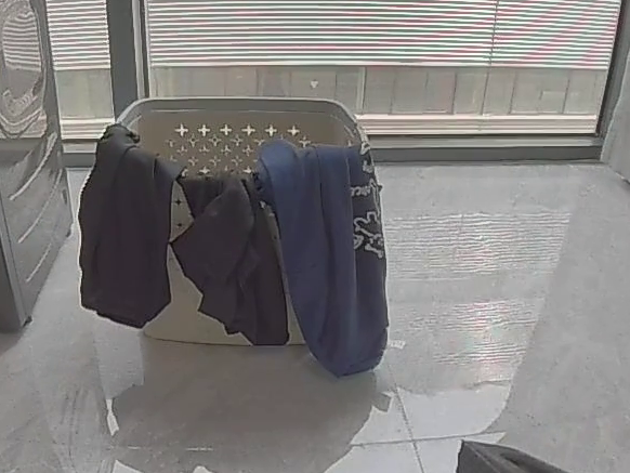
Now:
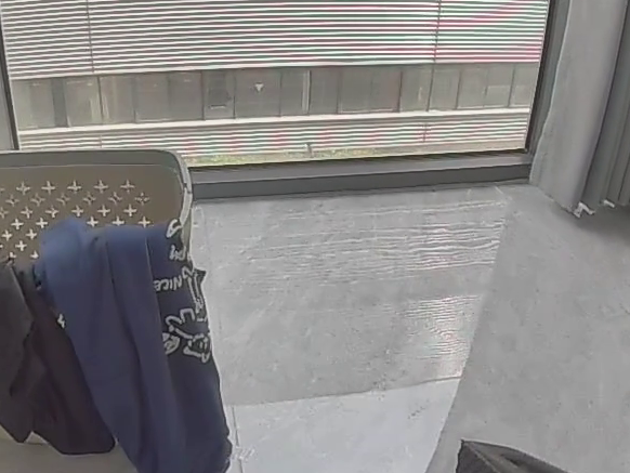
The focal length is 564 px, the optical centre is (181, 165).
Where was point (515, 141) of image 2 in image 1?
[587, 124]
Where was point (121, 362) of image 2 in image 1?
[319, 254]
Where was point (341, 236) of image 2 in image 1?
[441, 197]
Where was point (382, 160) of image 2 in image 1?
[470, 137]
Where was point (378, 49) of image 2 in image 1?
[471, 36]
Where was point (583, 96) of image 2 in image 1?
out of view
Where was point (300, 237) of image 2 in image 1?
[405, 196]
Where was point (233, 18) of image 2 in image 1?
[348, 4]
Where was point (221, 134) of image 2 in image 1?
hidden
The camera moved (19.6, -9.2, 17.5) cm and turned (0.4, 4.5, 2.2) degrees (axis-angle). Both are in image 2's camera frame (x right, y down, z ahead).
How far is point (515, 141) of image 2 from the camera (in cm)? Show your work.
In image 1: (587, 124)
Lens distortion: too large to triangulate
Depth by eye ~ 149.8 cm
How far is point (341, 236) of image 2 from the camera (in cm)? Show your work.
In image 1: (441, 197)
Lens distortion: too large to triangulate
Depth by eye ~ 122.6 cm
